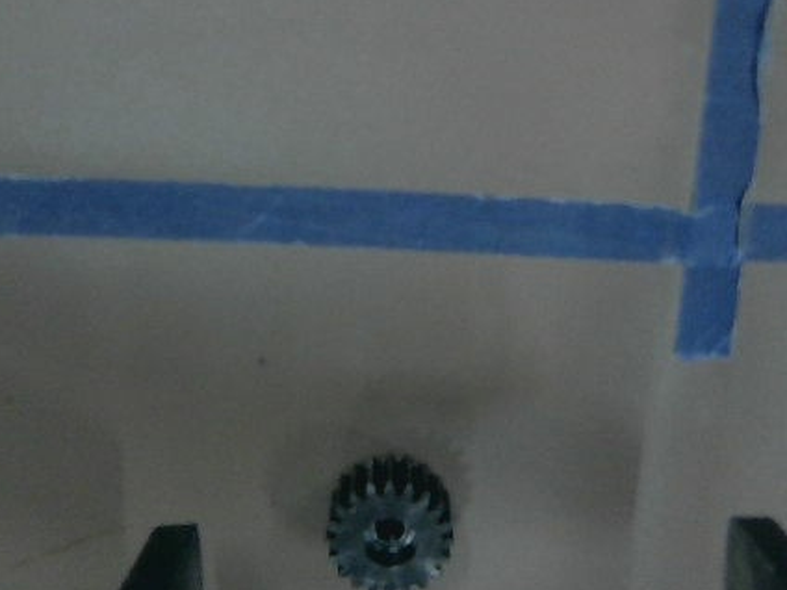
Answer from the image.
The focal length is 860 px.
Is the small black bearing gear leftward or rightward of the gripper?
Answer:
Left
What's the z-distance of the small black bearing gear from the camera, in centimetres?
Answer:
14.8 centimetres
